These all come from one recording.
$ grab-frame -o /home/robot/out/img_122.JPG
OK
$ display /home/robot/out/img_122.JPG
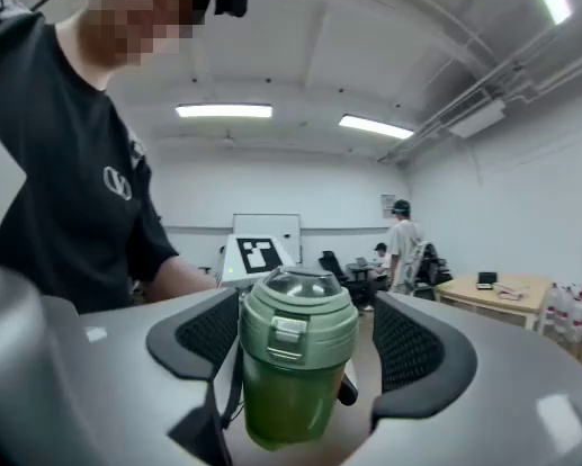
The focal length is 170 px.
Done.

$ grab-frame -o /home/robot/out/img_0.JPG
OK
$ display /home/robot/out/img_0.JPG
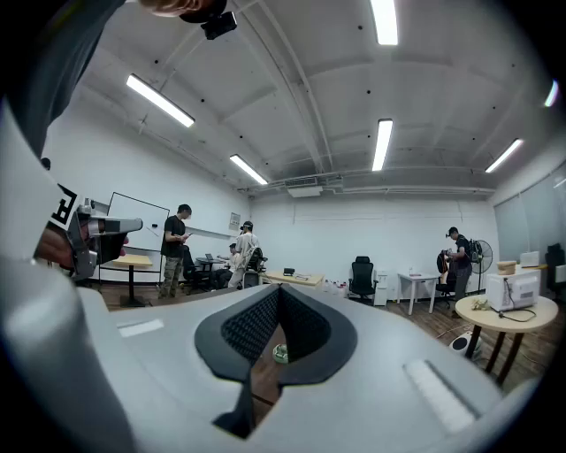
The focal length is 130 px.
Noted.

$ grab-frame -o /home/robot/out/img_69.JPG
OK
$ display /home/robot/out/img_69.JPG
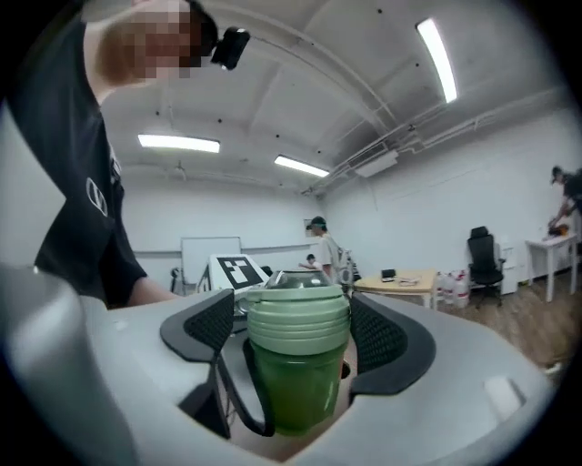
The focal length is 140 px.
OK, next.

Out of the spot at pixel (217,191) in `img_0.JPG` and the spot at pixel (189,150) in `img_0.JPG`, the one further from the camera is the spot at pixel (217,191) in `img_0.JPG`.
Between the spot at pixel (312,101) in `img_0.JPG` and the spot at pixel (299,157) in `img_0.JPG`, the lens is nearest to the spot at pixel (312,101) in `img_0.JPG`.
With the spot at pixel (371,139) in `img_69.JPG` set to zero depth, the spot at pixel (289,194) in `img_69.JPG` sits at 1.54m.
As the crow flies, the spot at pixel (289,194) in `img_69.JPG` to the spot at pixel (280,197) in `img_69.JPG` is 0.35m.
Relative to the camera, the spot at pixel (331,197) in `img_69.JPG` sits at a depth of 4.41m.
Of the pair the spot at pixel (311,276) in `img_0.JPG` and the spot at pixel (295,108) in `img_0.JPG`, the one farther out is the spot at pixel (311,276) in `img_0.JPG`.
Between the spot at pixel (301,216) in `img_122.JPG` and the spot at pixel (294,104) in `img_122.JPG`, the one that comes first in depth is the spot at pixel (294,104) in `img_122.JPG`.
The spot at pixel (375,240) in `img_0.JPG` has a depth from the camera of 3.09m.
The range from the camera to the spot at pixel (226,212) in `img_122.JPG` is 3.21m.
